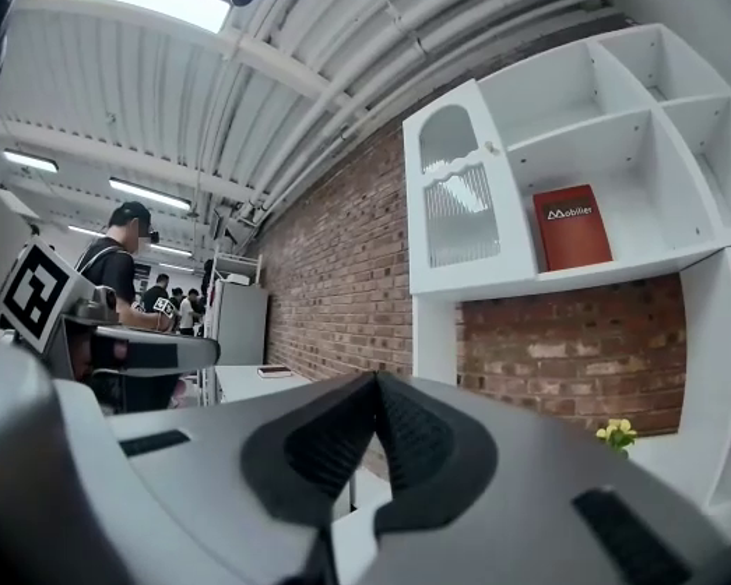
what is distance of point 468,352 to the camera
28.3 inches.
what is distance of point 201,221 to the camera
141.7 inches.
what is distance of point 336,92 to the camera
39.6 inches.
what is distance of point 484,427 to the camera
2.0 inches.
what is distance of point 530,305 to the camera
22.6 inches.
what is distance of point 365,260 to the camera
47.8 inches.
